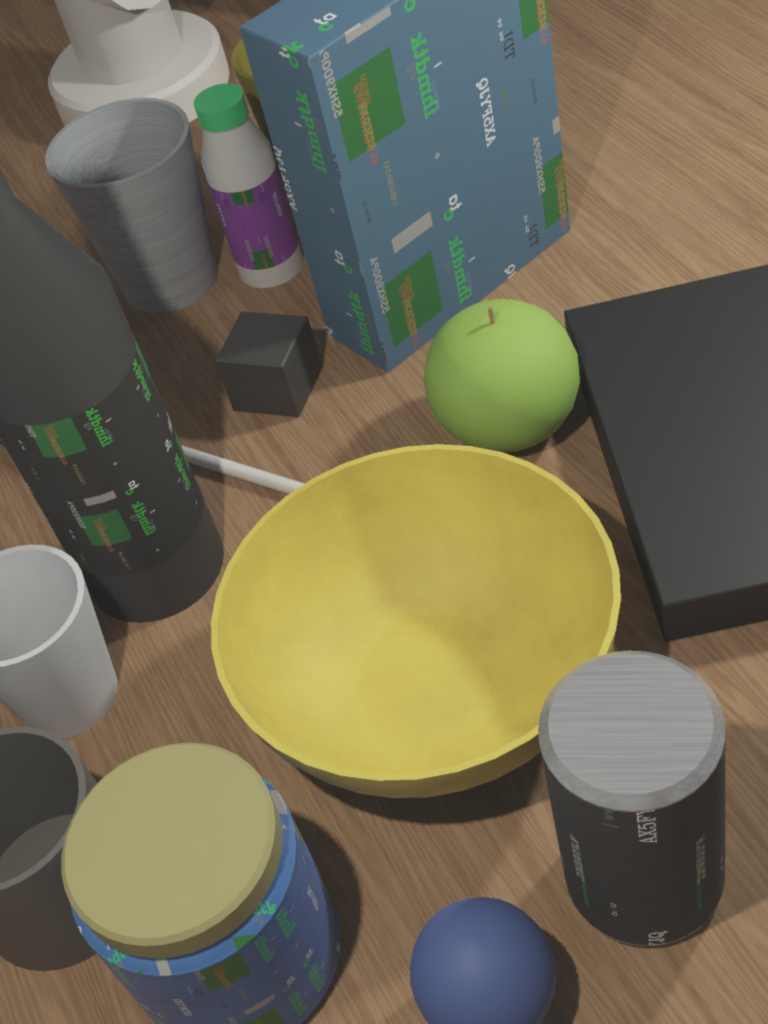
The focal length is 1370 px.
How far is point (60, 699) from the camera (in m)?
0.65
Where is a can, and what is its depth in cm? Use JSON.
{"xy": [637, 794], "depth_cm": 46.9}
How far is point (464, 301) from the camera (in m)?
0.82
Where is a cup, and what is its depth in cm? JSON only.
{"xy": [143, 207], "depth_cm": 81.0}
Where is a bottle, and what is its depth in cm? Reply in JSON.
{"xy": [246, 189], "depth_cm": 82.3}
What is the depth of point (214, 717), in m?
0.67
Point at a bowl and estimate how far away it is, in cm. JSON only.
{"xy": [413, 617], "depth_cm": 68.3}
